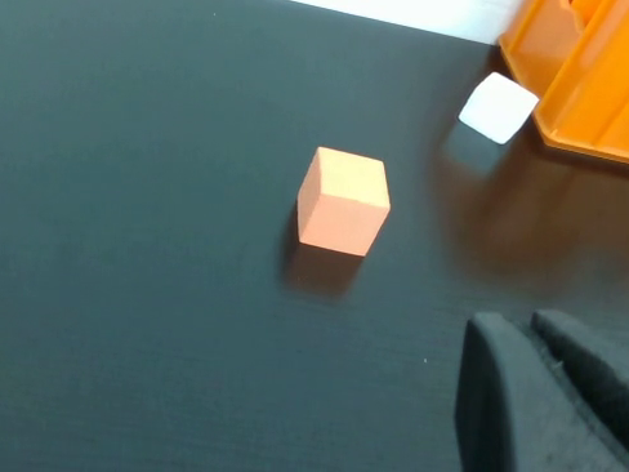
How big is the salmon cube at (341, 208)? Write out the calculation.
Real span ~ 5.4 cm
Edge pixels: (332, 250), (355, 153)
Apparent span = sqrt((355 - 332)**2 + (250 - 153)**2) = 100 px
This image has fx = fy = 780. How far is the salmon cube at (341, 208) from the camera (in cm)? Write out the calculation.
Distance = focal length * real span / apparent span = 780 * 5.4 / 100 = 42.1 cm
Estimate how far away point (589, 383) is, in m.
0.089
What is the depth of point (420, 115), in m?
0.550
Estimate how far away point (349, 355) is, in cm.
36.5
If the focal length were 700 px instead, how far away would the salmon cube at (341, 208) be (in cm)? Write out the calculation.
Distance = focal length * real span / apparent span = 700 * 5.4 / 100 = 37.8 cm
